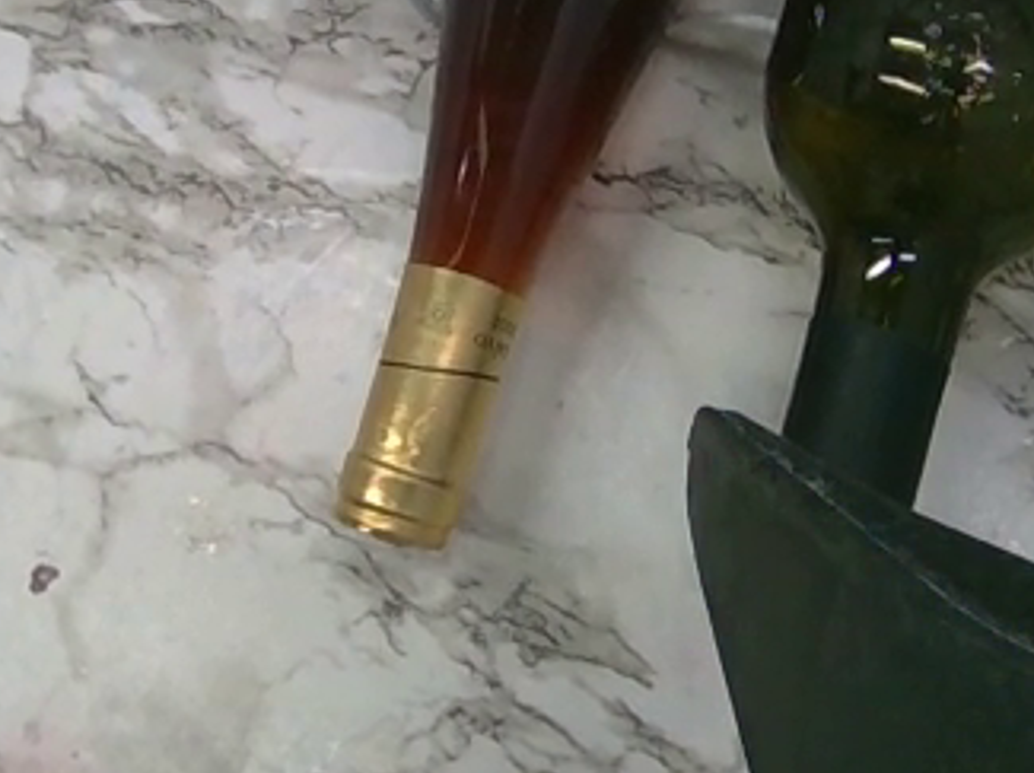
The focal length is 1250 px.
> right or left: where does the dark green bottle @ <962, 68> have to go to get to the gold cap @ <453, 329>?
a) right b) left
b)
> Is the width of the gold cap @ <453, 329> larger than 10 mm?
a) Yes b) No
a)
> Using the dark green bottle as the anchor, which vertical direction in the image is the gold cap @ <453, 329>? Pick up or down.
a) down b) up
a)
